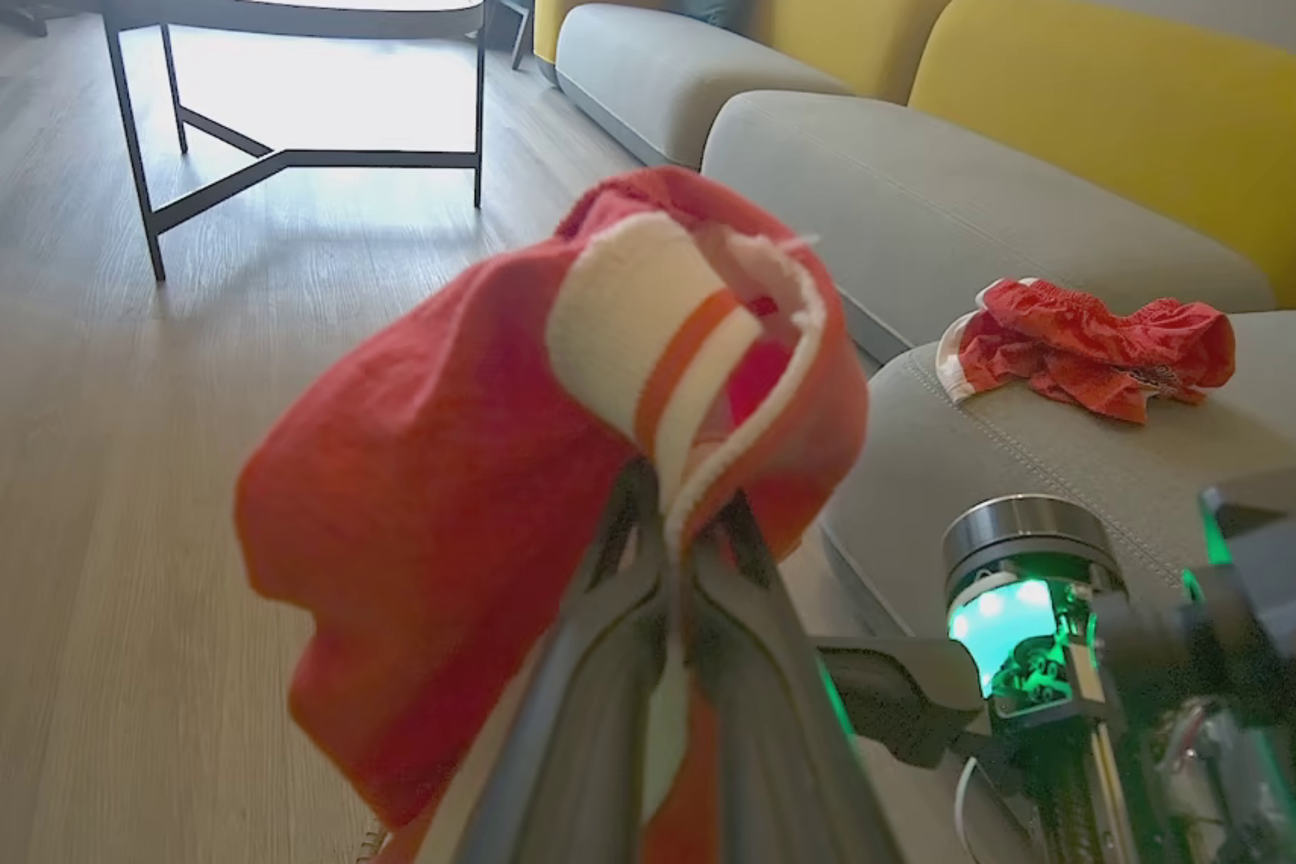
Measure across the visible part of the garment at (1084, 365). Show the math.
Physical span ≈ 9.7 cm
Opposite edges: (1080, 403), (1093, 297)
Apparent span = sqrt((1093 - 1080)^2 + (403 - 297)^2) = 107 px
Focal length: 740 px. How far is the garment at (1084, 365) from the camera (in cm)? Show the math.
Distance = focal length * physical span / apparent span = 740 * 9.7 / 107 = 67.1 cm
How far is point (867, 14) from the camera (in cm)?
209.2
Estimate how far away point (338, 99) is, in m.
2.281
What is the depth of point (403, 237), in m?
1.552
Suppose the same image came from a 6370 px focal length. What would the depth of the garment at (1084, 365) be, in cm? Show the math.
Distance = focal length * physical span / apparent span = 6370 * 9.7 / 107 = 577.5 cm
